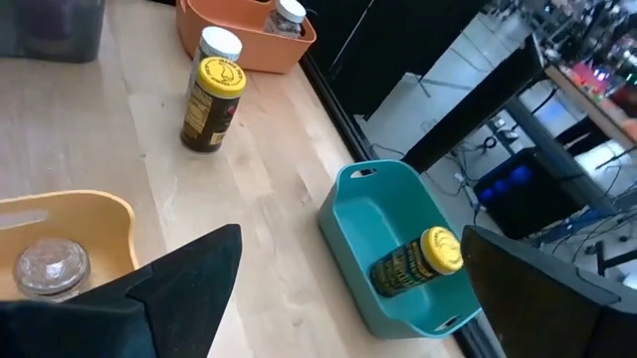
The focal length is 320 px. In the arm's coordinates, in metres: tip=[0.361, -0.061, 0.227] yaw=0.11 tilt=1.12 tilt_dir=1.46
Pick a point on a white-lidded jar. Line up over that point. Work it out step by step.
White-lidded jar: at (220, 43)
Where the gripper would land: below the picture
Offset right in the picture ≈ -0.080 m
Offset up in the picture ≈ 0.287 m
Picture right, in the arm's axes = (cos(yaw), sin(yaw)) = (cos(0.11), sin(0.11)) = (0.994, 0.110)
Picture up, in the arm's axes = (-sin(yaw), cos(yaw)) = (-0.110, 0.994)
Move = offset right · picture right + offset up · picture up = -0.080 · (0.994, 0.110) + 0.287 · (-0.110, 0.994) = (-0.111, 0.276) m
New position = tip + move = (0.361, -0.061) + (-0.111, 0.276) = (0.250, 0.215) m
Distance to move = √((-0.111)² + 0.276²) = 0.297 m
Lined up to begin with (within 0.02 m)? 0.297 ≥ 0.02, so no
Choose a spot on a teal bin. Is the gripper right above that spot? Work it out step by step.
Teal bin: at (379, 209)
Where the gripper would land: below the picture
Offset right in the picture ≈ 0.187 m
Offset up in the picture ≈ 0.218 m
Picture right, in the arm's axes = (cos(yaw), sin(yaw)) = (cos(0.11), sin(0.11)) = (0.994, 0.110)
Picture up, in the arm's axes = (-sin(yaw), cos(yaw)) = (-0.110, 0.994)
Move = offset right · picture right + offset up · picture up = 0.187 · (0.994, 0.110) + 0.218 · (-0.110, 0.994) = (0.162, 0.237) m
New position = tip + move = (0.361, -0.061) + (0.162, 0.237) = (0.523, 0.176) m
Distance to move = √(0.162² + 0.237²) = 0.287 m
Lined up (within 0.02 m)? 0.287 ≥ 0.02, so no
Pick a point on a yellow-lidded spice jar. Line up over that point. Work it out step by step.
Yellow-lidded spice jar: at (220, 84)
Where the gripper would land: below the picture
Offset right in the picture ≈ -0.066 m
Offset up in the picture ≈ 0.222 m
Picture right, in the arm's axes = (cos(yaw), sin(yaw)) = (cos(0.11), sin(0.11)) = (0.994, 0.110)
Picture up, in the arm's axes = (-sin(yaw), cos(yaw)) = (-0.110, 0.994)
Move = offset right · picture right + offset up · picture up = -0.066 · (0.994, 0.110) + 0.222 · (-0.110, 0.994) = (-0.090, 0.213) m
New position = tip + move = (0.361, -0.061) + (-0.090, 0.213) = (0.271, 0.152) m
Distance to move = √((-0.090)² + 0.213²) = 0.231 m
Lined up to begin with (within 0.02 m)? 0.231 ≥ 0.02, so no
